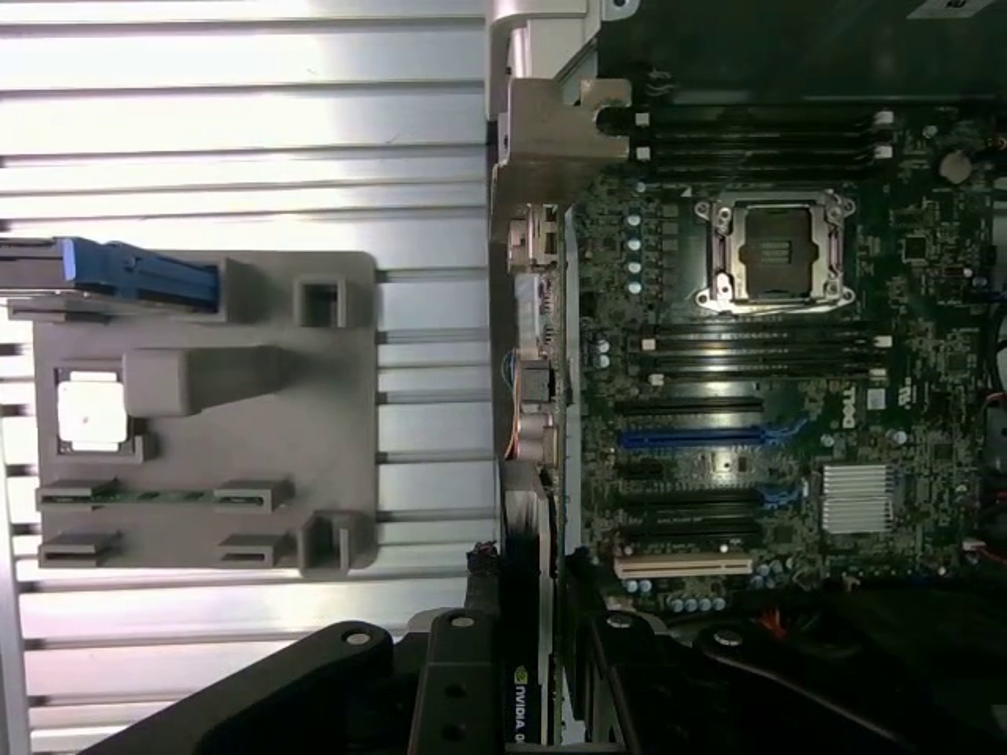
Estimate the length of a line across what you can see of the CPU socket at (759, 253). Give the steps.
True size ~ 8.4 cm
Opposite edges: (710, 253), (842, 253)
Size in pixels = 842 - 710 = 132 px
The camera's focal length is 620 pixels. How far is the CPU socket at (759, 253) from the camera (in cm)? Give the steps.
Depth = focal length * true size / size in pixels = 620 * 8.4 / 132 = 39.5 cm
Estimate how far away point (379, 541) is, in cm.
41.7
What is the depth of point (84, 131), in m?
0.40
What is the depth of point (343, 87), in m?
0.40
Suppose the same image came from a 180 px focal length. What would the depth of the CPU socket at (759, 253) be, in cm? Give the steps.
Depth = focal length * true size / size in pixels = 180 * 8.4 / 132 = 11.5 cm
